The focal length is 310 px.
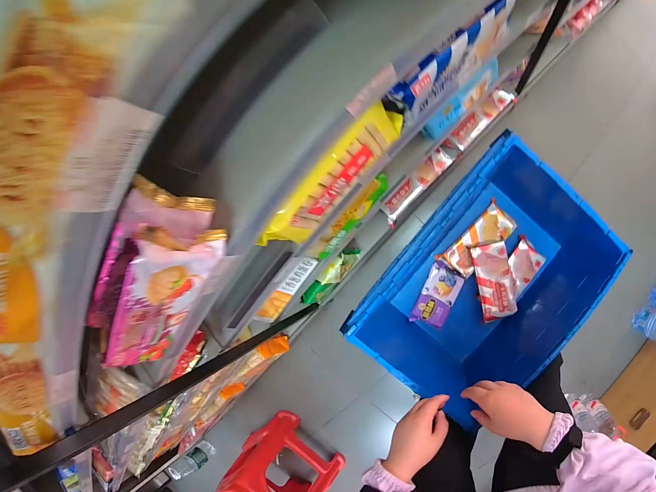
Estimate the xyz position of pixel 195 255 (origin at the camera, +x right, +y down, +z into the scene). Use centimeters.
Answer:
(-11.9, 0.8, 25.5)

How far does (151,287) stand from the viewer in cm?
22.8

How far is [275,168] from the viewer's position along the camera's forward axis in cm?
25.3

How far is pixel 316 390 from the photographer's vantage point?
104.3cm

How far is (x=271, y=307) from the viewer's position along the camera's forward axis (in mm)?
650

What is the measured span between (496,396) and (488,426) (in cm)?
4.5

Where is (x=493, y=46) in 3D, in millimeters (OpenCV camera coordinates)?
(225, -297, 329)

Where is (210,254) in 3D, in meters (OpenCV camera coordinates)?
(-0.109, 0.007, 0.268)

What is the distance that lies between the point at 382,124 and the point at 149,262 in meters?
0.287

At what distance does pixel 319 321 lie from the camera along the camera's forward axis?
1.028m

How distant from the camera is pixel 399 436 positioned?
338 mm

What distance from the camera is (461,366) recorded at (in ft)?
2.884

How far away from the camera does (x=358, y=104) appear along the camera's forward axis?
0.784ft

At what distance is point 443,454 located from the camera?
1.661 ft

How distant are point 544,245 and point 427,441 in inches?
30.09
